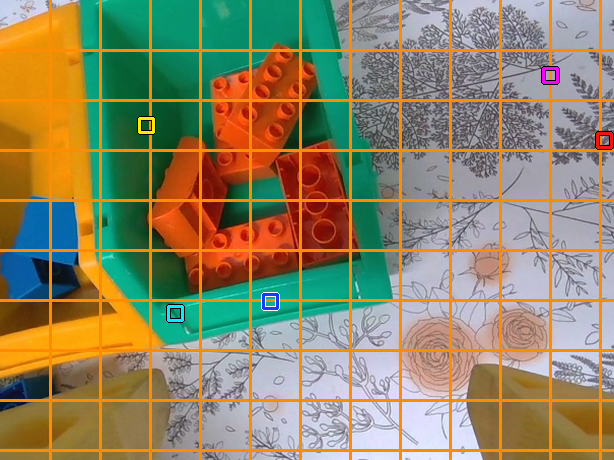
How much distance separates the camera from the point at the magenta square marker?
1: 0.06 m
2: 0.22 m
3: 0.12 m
2
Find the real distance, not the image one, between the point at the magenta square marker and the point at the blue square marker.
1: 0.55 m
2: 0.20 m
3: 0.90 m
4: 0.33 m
2
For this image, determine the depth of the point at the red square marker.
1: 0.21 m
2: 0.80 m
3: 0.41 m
1
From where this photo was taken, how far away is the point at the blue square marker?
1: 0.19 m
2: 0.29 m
1
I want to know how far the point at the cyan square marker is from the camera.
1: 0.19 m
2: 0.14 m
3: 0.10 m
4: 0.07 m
1
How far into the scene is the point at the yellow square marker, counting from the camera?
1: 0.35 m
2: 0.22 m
2
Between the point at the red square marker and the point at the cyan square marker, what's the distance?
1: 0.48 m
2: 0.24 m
2
